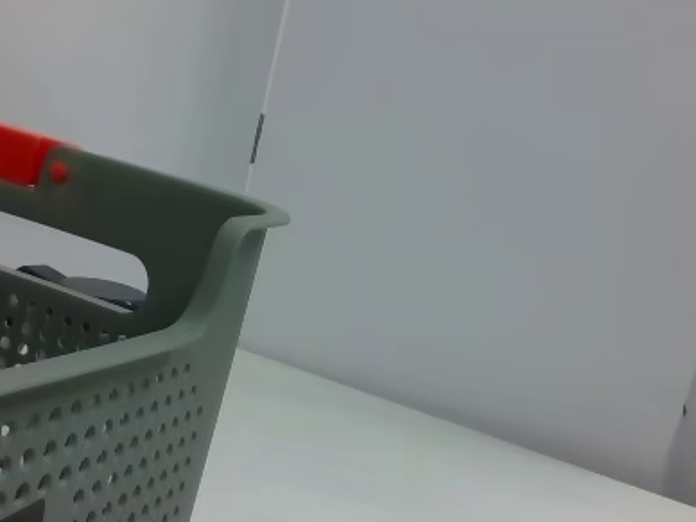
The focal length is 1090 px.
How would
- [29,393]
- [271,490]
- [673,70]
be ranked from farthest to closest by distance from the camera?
[673,70] > [271,490] > [29,393]

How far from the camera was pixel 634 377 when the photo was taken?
88.0 centimetres

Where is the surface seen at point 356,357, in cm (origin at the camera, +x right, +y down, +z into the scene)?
(0.7, 8.4, 94.0)

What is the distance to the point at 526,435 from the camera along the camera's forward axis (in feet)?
2.978

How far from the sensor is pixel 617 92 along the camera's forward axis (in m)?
0.860

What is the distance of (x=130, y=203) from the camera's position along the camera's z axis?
45.9 cm

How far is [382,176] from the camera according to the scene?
36.09 inches

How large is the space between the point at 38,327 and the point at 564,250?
506 millimetres

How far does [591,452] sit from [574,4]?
35.0cm

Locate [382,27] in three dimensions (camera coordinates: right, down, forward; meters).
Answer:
(0.027, -0.188, 0.903)

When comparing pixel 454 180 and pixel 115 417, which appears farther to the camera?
pixel 454 180

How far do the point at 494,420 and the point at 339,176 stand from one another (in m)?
0.240

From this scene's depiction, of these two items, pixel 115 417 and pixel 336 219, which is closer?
pixel 115 417

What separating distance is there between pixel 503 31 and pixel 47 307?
51.0 cm

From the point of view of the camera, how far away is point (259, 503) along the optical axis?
2.092ft

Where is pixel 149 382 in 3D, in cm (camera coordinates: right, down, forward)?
(-6.3, 3.9, 34.5)

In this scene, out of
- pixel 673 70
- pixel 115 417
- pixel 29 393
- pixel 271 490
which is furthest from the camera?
pixel 673 70

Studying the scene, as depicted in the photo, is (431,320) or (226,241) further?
(431,320)

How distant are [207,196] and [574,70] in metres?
0.497

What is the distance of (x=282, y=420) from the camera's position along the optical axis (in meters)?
0.800

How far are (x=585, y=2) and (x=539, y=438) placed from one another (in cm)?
34.3

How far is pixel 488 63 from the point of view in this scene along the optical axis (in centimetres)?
88.3

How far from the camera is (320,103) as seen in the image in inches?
36.38
